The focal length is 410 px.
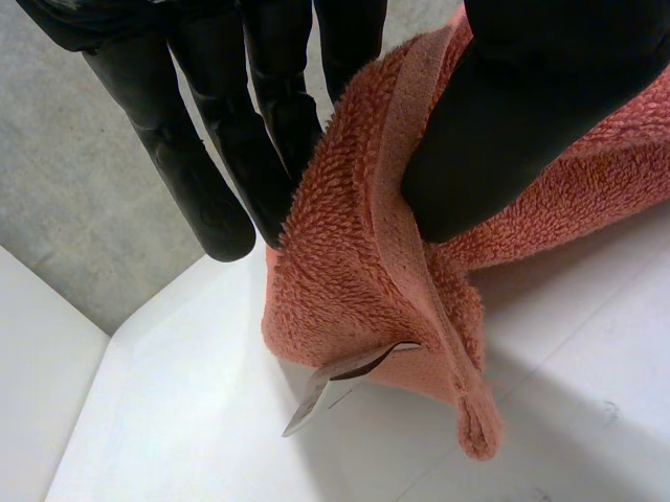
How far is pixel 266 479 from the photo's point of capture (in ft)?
0.611

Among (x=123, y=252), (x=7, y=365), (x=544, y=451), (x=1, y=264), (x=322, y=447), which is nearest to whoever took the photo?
(x=544, y=451)

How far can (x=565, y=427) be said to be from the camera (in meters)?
0.124

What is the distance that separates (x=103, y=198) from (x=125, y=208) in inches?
1.22

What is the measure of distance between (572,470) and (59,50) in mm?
662

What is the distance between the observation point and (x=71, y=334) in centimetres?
52.2

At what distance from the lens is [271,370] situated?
9.99 inches

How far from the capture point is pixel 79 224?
57.2 cm

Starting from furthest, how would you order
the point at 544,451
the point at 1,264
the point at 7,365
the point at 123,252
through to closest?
the point at 123,252
the point at 1,264
the point at 7,365
the point at 544,451

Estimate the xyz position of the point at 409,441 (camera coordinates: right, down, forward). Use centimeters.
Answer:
(2.8, 7.0, 15.4)

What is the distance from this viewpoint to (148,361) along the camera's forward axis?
410 millimetres

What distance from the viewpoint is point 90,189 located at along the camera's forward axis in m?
0.566

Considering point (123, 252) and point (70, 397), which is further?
point (123, 252)

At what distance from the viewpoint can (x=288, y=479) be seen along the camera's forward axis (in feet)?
0.585

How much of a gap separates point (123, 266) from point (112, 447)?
0.352 m

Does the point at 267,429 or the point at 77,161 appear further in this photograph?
the point at 77,161

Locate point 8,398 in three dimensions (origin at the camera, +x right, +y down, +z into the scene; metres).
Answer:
(-0.292, 0.129, 0.364)

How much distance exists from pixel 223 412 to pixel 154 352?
20.1 centimetres

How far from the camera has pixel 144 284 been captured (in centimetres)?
62.1

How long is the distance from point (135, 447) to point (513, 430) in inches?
10.42

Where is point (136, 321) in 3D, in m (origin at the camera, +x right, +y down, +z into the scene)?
(-0.278, 0.094, 0.570)

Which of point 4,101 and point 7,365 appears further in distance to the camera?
point 4,101

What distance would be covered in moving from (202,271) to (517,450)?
49.0 cm
